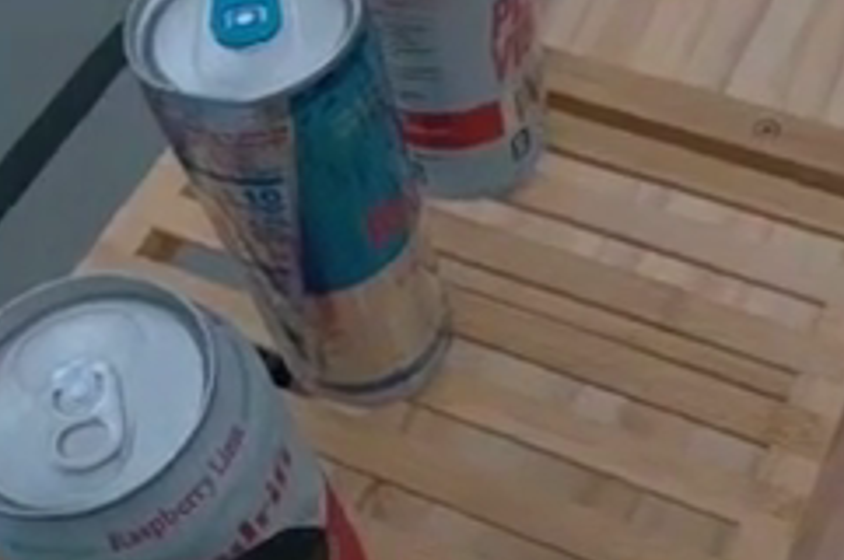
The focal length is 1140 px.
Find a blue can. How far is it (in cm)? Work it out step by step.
Location: (257, 57)
Edges: (209, 203), (402, 139)
Span in pixels = √((402 − 209)² + (203 − 139)²) = 203 px
Real span ≈ 4.6 cm
Depth = focal length × real span ÷ span in pixels = 1140 × 4.6 ÷ 203 = 25.8 cm
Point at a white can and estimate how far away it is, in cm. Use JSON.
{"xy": [131, 463], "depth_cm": 20.5}
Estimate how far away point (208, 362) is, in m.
0.21
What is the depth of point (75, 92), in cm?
176.1
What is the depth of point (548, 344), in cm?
34.6
